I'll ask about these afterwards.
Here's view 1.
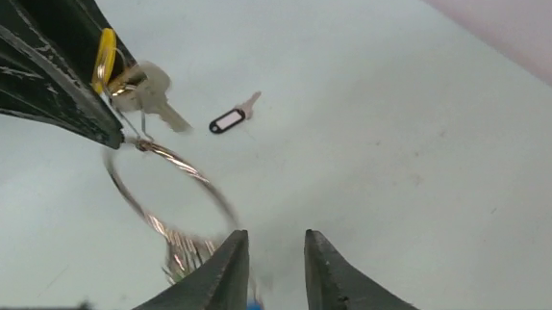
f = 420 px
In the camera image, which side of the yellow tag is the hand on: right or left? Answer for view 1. Right.
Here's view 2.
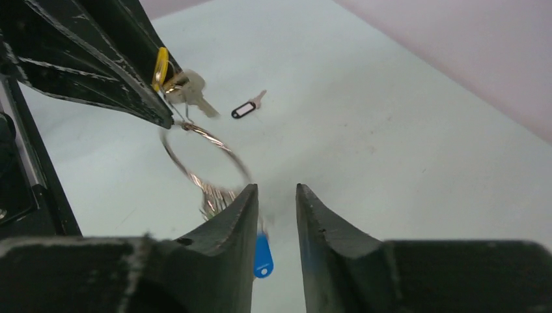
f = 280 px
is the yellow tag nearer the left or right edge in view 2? Left.
